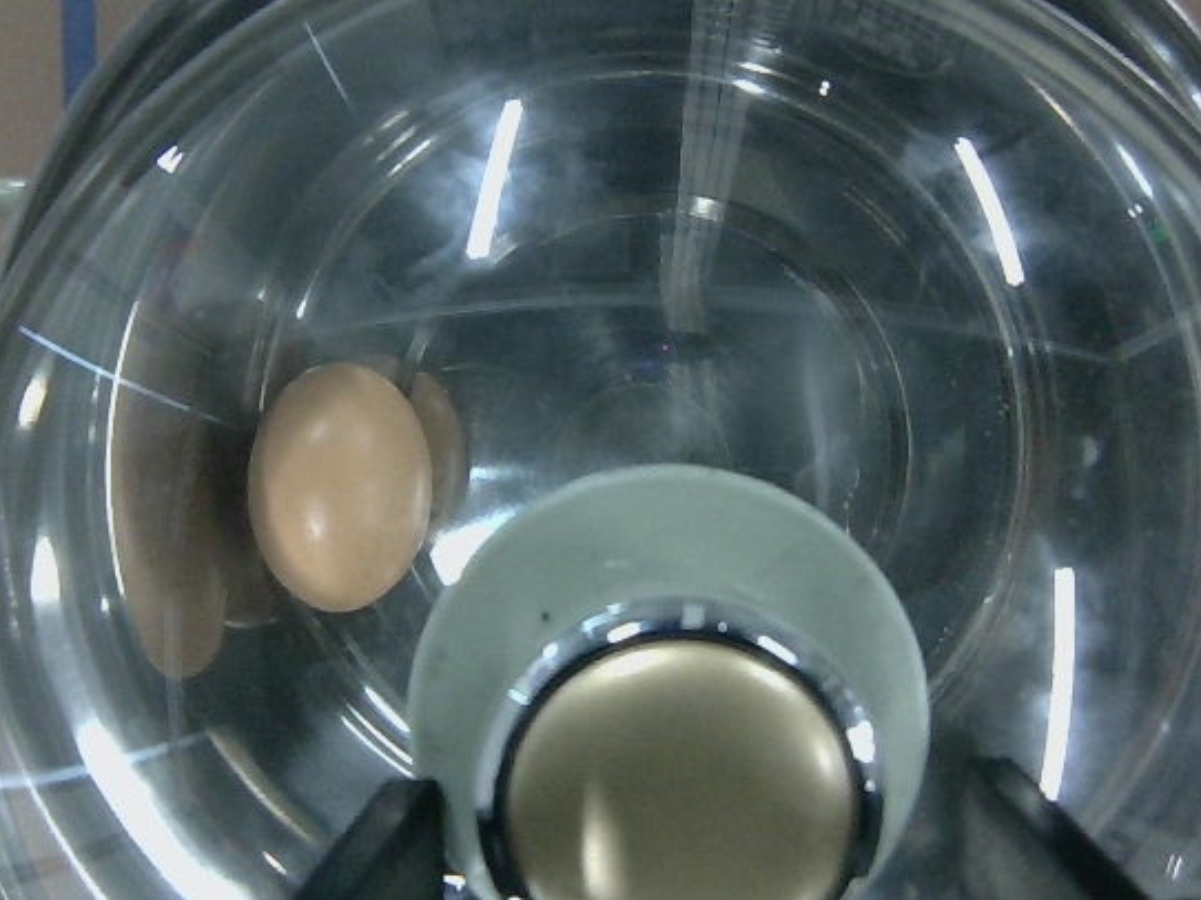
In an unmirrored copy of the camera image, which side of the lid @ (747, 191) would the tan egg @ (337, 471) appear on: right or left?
left

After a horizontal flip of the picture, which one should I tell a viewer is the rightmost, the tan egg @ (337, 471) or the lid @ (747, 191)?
the tan egg

